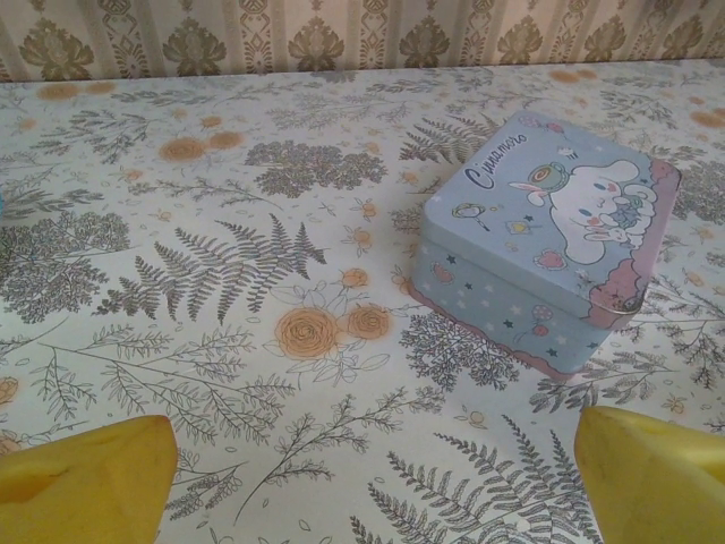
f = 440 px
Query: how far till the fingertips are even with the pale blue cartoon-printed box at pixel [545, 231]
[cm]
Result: About 17.4 cm.
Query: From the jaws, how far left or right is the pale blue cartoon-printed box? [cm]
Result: 10.3 cm to the right.
